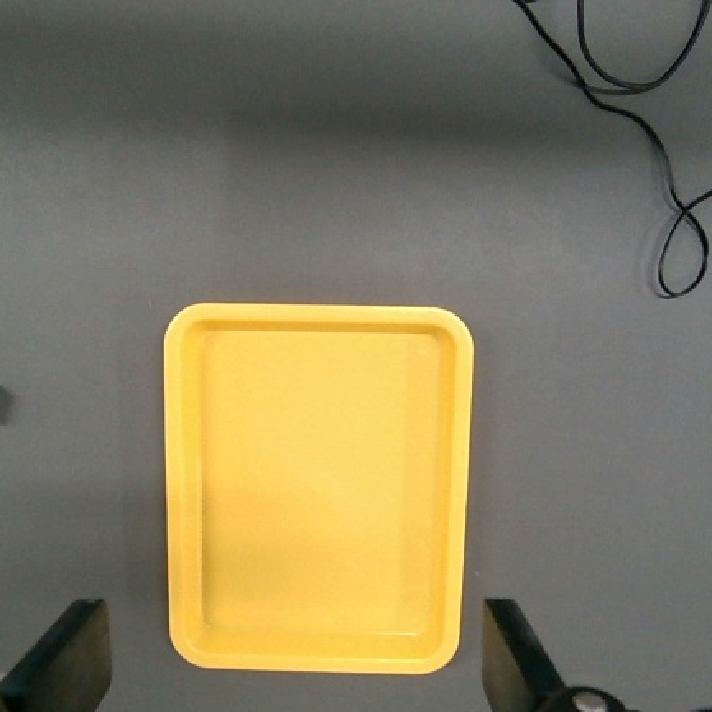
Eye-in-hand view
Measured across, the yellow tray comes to 10.4 in.
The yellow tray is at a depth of 22.9 in.
